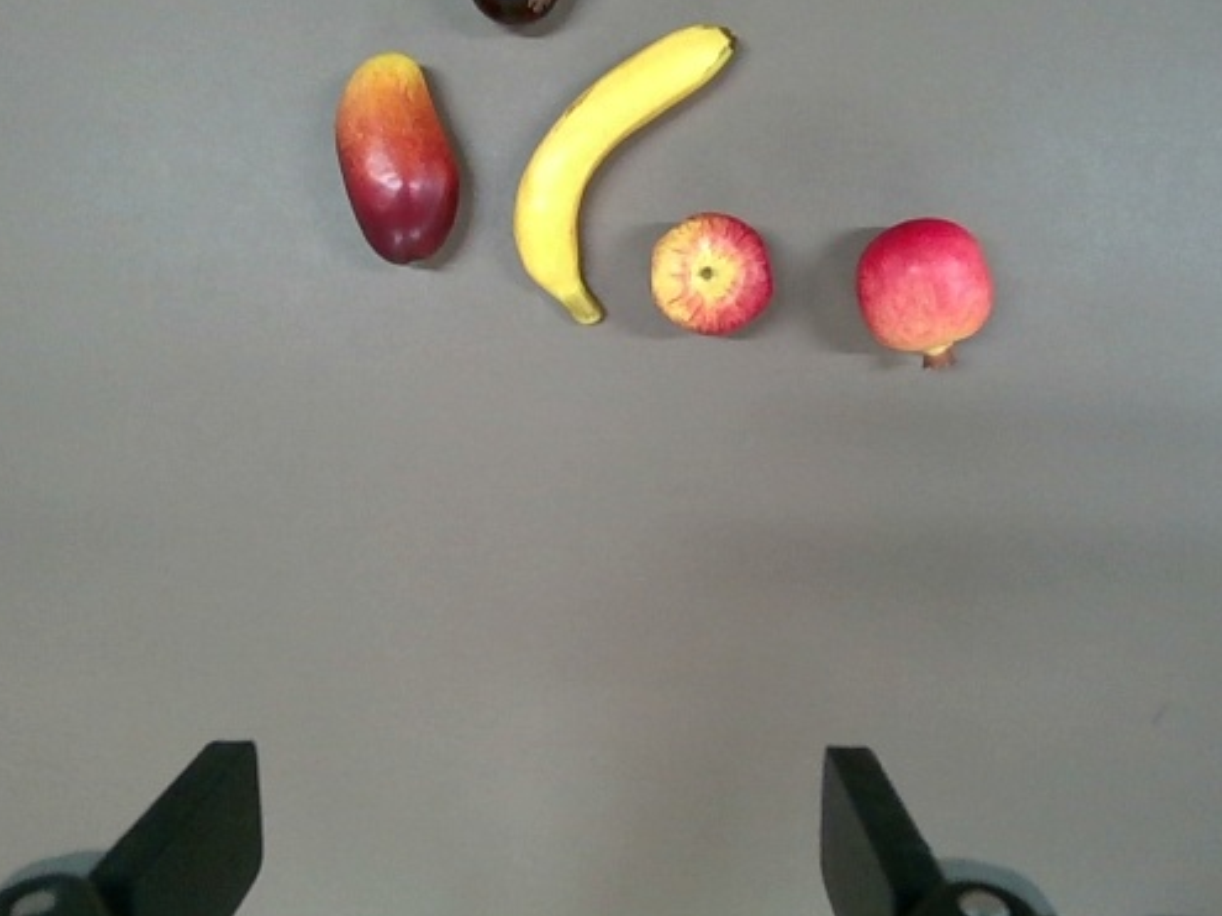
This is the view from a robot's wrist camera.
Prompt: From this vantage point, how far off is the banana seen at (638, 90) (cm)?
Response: Approx. 55.4 cm

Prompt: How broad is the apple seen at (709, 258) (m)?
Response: Approx. 0.068 m

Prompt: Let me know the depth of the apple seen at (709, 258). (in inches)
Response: Approx. 21.4 in

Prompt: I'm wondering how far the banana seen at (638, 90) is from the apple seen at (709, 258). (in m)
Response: Approx. 0.108 m

